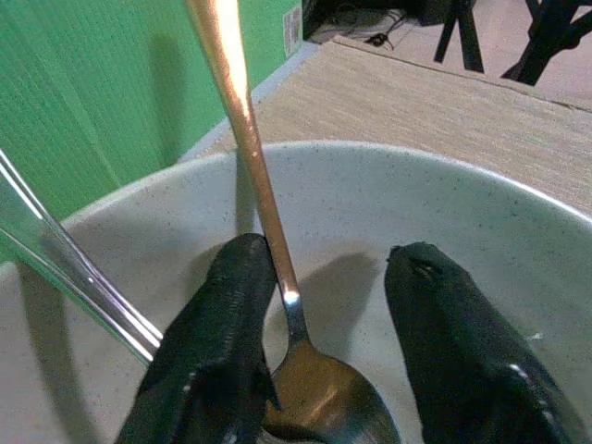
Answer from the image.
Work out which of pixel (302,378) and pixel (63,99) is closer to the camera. pixel (302,378)
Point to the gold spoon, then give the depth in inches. (272,219), 4 inches
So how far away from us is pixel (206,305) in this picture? 3 inches
